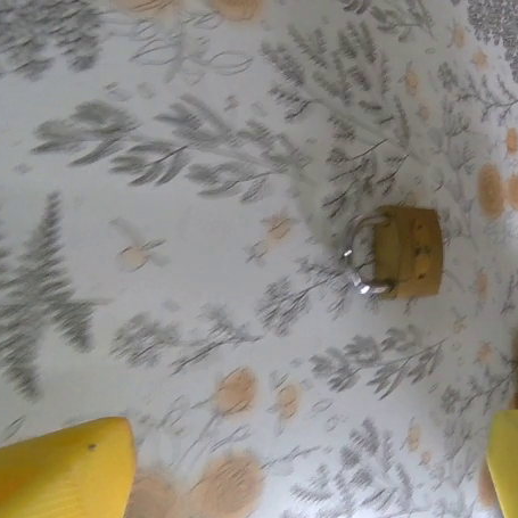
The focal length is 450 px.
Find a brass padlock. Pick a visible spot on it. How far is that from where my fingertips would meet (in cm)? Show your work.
Where the fingertips would meet: at (311, 436), depth ≈ 9.4 cm
Brass padlock: at (407, 232), depth ≈ 22.1 cm
Forward = object depth - fingertip depth = 22.1 - 9.4 = 12.7 cm
Right of the fingertips ≈ 5.0 cm
Down from the fingertips ≈ -5.5 cm
Distance = √(forward² + right² + down²) = √(12.7² + 5.0² + (-5.5)²) = 14.7 cm
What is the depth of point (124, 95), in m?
0.147
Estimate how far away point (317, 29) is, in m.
0.205
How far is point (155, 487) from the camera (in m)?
0.153
